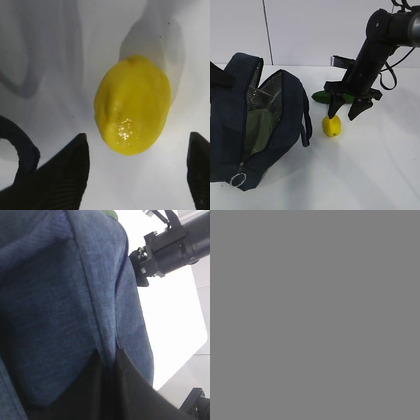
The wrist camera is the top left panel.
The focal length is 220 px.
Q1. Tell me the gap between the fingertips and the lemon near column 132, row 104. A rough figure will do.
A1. The lemon near column 132, row 104 lies roughly 1 inch from the fingertips.

